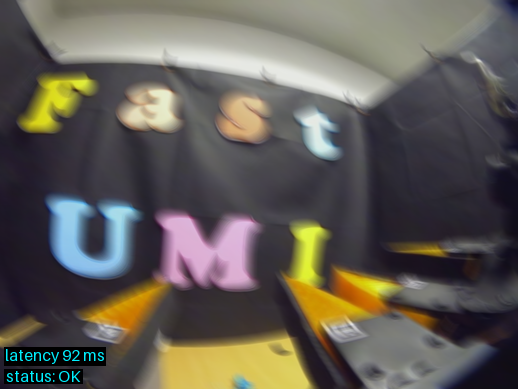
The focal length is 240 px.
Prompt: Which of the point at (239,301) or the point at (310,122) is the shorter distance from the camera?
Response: the point at (239,301)

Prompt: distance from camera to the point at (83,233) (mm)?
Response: 505 millimeters

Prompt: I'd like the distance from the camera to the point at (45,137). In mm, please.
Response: 503 millimeters

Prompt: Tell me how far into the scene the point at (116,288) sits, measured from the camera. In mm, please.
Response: 511 millimeters

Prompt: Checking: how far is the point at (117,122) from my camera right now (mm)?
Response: 614 millimeters

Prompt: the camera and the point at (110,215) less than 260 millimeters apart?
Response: nope

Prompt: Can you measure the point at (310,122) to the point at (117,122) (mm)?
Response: 716 millimeters

